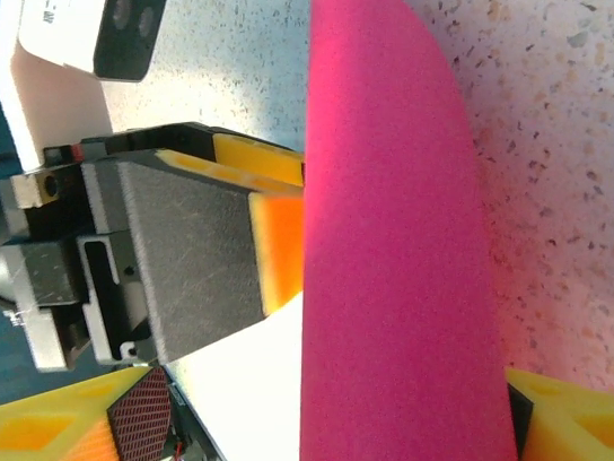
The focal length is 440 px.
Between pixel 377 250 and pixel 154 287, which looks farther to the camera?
pixel 154 287

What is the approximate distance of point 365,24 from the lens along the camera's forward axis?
0.122 m

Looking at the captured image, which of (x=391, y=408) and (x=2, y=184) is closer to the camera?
(x=391, y=408)

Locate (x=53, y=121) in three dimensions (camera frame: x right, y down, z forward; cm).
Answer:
(-8.3, -3.6, 14.4)

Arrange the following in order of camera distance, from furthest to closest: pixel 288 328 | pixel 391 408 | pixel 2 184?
1. pixel 288 328
2. pixel 2 184
3. pixel 391 408

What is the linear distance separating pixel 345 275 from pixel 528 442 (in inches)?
1.56

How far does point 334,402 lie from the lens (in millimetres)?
73

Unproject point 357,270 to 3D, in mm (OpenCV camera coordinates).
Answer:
(9, 7, 82)

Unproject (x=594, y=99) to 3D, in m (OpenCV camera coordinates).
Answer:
(0.069, -0.031, 0.104)

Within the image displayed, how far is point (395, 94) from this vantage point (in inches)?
4.18

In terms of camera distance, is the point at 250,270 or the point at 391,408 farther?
the point at 250,270

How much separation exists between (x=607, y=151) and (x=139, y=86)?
428mm

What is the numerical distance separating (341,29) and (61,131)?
0.098 m

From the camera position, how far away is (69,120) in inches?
5.98

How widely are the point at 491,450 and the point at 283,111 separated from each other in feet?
0.602

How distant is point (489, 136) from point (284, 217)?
2.56 inches

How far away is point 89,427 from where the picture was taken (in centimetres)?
6.5

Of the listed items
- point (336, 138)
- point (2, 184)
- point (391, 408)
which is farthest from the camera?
point (2, 184)

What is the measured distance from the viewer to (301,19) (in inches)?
7.67

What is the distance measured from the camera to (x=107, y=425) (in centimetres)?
6.8

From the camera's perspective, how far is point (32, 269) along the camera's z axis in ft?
0.403

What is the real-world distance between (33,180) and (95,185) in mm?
18

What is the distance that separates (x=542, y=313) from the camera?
124 millimetres
